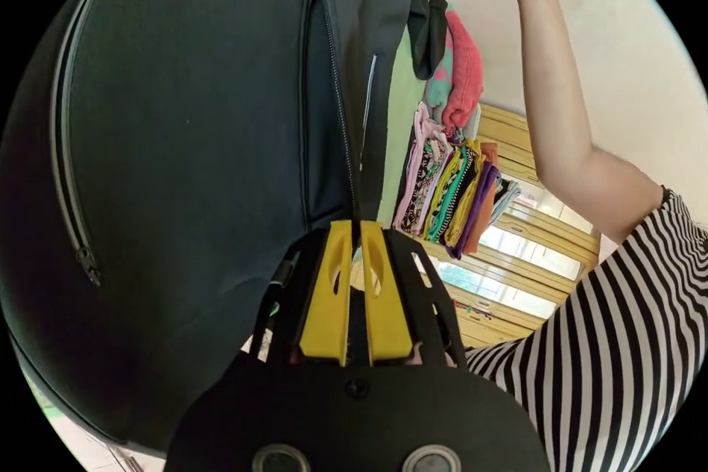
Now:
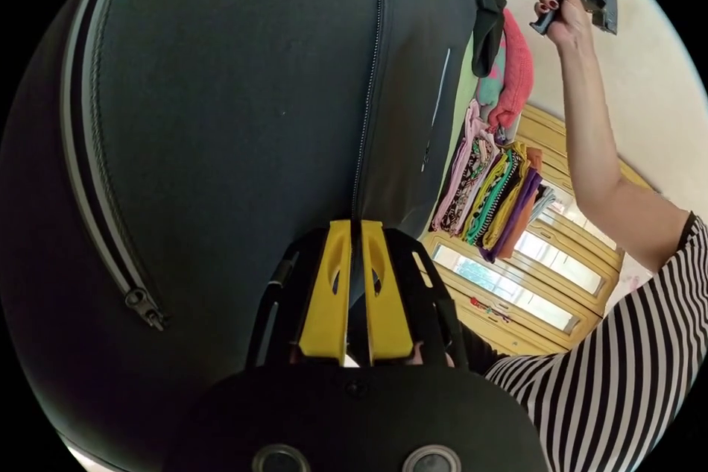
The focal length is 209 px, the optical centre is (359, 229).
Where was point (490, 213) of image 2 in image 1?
[449, 210]
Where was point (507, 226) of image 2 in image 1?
[468, 221]
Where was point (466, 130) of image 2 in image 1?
[416, 133]
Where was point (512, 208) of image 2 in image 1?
[471, 203]
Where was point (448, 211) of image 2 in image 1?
[407, 212]
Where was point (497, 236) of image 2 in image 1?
[459, 232]
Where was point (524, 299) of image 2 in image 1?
[508, 296]
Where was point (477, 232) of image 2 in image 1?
[438, 229]
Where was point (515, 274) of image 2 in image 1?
[496, 272]
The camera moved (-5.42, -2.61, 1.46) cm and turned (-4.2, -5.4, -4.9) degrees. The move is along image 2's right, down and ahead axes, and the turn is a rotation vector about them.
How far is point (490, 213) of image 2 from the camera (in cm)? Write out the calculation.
Same point in image 1: (449, 210)
Lens distortion: too large to triangulate
Estimated depth: about 53.0 cm
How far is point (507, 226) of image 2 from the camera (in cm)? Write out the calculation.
Same point in image 1: (468, 221)
Lens distortion: too large to triangulate
Estimated depth: about 51.9 cm
